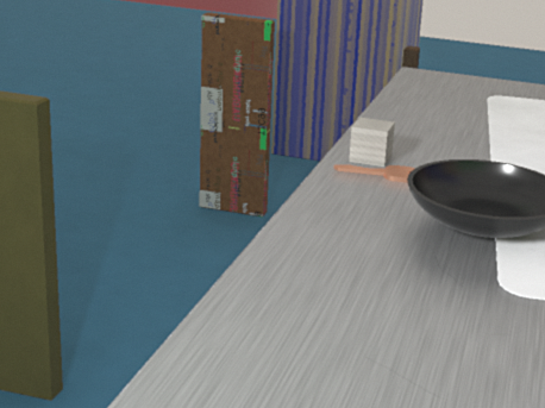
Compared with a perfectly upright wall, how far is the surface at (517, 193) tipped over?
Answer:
50 degrees.
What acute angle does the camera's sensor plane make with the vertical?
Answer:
22 degrees.
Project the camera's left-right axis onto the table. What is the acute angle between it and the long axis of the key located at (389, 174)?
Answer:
11 degrees.
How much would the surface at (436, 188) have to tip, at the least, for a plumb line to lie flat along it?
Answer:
48 degrees.
